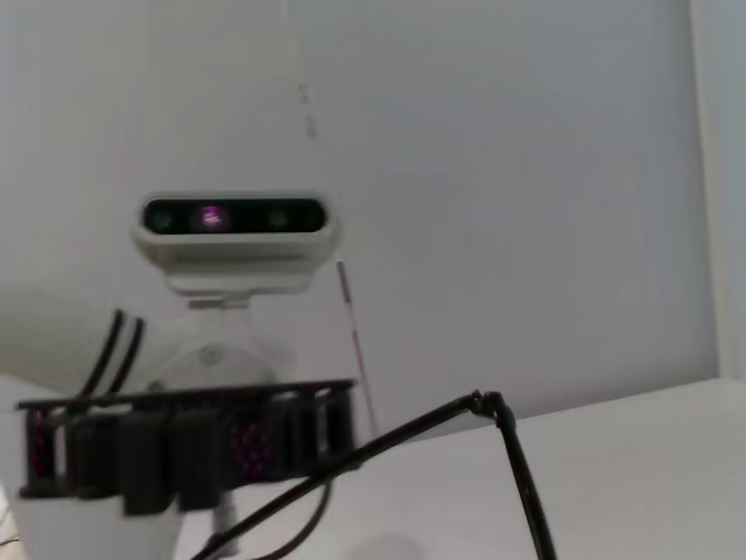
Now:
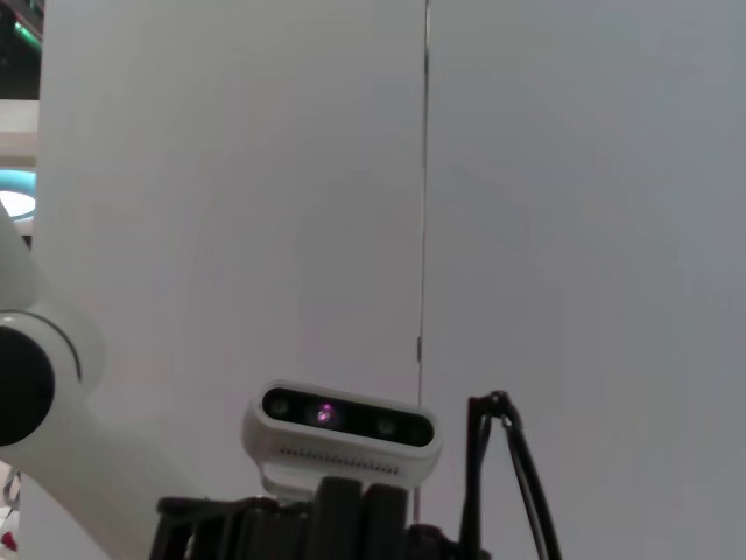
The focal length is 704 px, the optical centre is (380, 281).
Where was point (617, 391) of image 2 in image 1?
[521, 131]
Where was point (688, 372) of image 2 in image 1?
[585, 97]
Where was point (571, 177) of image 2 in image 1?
out of view
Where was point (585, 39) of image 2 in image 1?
out of view
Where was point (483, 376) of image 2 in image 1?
[390, 146]
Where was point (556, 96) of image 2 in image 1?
out of view
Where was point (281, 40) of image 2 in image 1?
out of view
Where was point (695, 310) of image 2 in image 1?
[585, 31]
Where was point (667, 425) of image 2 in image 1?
[571, 153]
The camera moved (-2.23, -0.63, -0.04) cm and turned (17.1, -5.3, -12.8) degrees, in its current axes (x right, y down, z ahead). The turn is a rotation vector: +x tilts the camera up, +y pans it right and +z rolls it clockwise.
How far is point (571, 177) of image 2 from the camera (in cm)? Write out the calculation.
Match in image 1: out of view, so can't triangulate
Depth ≈ 75.0 cm
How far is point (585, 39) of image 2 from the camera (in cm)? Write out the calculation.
Match in image 1: out of view, so can't triangulate
Depth ≈ 75.9 cm
